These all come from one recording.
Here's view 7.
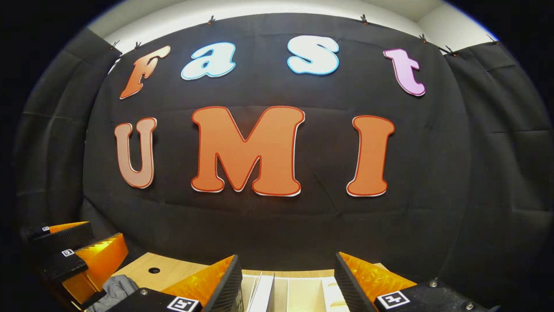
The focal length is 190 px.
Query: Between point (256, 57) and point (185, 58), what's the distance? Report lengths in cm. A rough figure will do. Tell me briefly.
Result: It's about 31 cm.
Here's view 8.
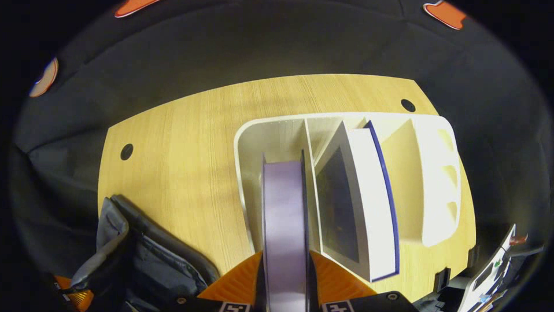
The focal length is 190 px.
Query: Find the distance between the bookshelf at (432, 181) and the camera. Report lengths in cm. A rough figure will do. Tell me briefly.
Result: Roughly 21 cm.
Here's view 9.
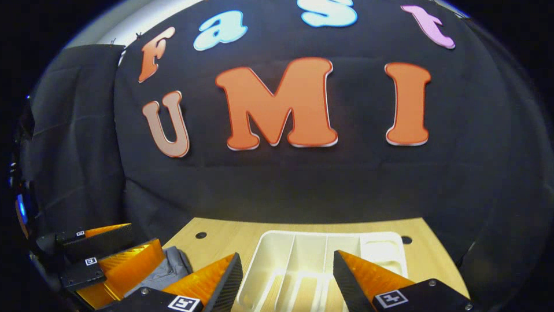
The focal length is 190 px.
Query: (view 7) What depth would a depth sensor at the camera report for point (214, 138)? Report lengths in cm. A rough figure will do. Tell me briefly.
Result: About 55 cm.
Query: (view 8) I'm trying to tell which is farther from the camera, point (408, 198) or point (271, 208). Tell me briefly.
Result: Point (408, 198) is deeper.
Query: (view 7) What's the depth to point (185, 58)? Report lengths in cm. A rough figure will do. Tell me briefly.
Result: 60 cm.
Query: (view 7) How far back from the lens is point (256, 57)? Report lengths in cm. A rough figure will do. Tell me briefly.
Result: 58 cm or so.
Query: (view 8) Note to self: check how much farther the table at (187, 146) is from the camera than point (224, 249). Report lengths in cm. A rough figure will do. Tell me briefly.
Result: It's 9 cm farther away.
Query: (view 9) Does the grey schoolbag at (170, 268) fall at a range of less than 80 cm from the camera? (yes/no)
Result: yes
